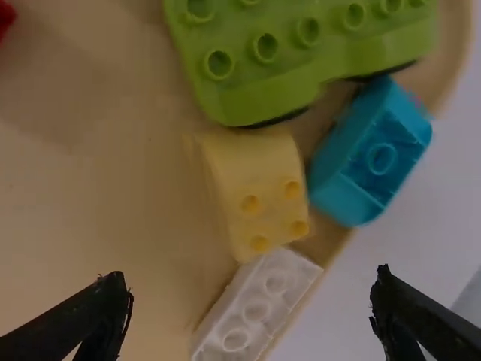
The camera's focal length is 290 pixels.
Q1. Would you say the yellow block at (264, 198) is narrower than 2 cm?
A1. no

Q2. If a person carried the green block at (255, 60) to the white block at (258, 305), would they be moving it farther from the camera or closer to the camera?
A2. farther

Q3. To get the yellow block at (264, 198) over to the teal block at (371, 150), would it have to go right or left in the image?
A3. right

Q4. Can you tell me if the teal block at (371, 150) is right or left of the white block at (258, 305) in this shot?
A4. right

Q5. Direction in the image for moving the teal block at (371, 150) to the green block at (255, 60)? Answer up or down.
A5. up

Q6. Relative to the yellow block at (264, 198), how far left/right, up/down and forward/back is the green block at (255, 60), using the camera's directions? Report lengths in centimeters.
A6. left by 0.3, up by 4.3 and back by 1.6

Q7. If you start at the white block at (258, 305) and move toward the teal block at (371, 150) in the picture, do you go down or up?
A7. up

